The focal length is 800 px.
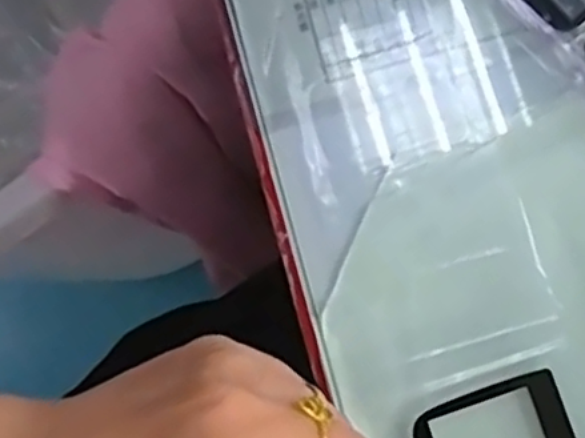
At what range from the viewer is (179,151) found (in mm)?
539

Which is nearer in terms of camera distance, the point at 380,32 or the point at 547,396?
the point at 547,396

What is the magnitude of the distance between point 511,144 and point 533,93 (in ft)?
0.067

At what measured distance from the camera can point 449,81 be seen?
0.286 metres

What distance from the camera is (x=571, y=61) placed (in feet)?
0.903

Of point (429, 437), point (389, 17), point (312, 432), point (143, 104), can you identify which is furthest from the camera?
point (143, 104)

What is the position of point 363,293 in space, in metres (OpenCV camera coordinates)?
(0.025, 0.026, 0.281)

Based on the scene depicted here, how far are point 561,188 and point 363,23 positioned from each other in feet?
0.319

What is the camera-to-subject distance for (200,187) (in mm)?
570

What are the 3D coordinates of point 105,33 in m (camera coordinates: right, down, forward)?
(-0.120, -0.122, 0.543)

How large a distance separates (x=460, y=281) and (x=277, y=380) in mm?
71

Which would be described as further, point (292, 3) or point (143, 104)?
point (143, 104)

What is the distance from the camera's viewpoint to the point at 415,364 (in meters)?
0.269

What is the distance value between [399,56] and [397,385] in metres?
0.119

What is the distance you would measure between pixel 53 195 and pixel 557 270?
1.130ft

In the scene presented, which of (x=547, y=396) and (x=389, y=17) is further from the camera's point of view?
(x=389, y=17)

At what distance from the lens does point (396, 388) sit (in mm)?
269

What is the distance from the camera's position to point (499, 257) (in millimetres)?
271

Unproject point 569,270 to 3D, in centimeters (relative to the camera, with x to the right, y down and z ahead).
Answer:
(9.5, 1.8, 26.3)

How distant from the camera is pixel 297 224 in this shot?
0.292 m

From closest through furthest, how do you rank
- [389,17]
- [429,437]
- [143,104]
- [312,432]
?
1. [312,432]
2. [429,437]
3. [389,17]
4. [143,104]

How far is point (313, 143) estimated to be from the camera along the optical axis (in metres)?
0.296

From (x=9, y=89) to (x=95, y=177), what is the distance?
50.5 centimetres
